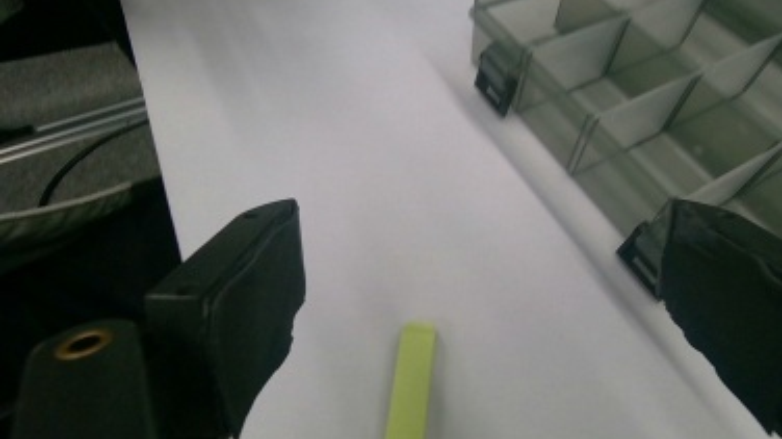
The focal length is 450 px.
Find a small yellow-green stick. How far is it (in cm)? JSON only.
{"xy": [412, 385], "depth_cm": 16.3}
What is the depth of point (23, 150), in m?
1.066
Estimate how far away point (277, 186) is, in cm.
21.9
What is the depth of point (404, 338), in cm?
17.4
